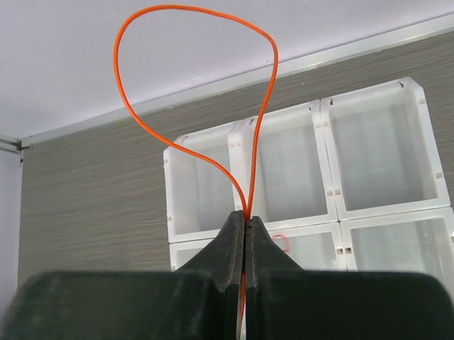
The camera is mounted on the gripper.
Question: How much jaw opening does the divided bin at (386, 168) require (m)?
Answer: 0.118 metres or so.

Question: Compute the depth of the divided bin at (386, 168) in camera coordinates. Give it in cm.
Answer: The camera is 42.8 centimetres from the divided bin at (386, 168).

